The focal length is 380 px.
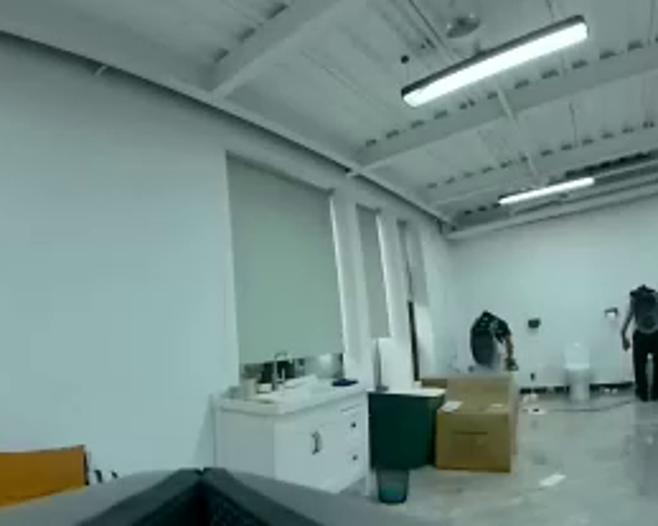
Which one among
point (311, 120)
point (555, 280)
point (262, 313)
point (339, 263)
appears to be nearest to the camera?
point (262, 313)

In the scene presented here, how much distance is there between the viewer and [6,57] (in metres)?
1.380

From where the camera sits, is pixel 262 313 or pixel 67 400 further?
pixel 262 313

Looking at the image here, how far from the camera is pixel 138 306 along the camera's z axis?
1802mm

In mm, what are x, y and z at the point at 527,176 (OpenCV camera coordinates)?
(2445, -1042, 4722)

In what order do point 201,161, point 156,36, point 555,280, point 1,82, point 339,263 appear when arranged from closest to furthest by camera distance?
point 1,82
point 156,36
point 201,161
point 339,263
point 555,280

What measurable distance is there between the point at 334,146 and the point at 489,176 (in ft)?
7.887

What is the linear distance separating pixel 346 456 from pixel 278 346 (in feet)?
3.195

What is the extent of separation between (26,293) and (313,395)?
161.3 centimetres

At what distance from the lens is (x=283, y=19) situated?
1.977m

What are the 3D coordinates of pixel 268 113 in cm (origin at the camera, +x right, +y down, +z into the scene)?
(-41.9, -114.0, 280.9)

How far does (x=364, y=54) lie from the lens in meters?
2.548

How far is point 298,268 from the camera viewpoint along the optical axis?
10.930 feet

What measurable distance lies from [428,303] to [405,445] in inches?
96.83

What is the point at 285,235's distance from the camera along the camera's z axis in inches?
128.83

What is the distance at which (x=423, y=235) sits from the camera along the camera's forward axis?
538.9cm

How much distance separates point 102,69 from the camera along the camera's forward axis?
182.7 centimetres

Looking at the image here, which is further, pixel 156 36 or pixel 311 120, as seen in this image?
pixel 311 120

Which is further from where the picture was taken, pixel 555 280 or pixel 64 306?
pixel 555 280

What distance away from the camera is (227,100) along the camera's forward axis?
2436 millimetres

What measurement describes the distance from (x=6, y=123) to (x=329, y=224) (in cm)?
297.1

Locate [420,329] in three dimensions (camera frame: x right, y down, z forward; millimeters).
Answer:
(1184, 827, 5024)

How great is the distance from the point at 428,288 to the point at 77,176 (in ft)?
14.437
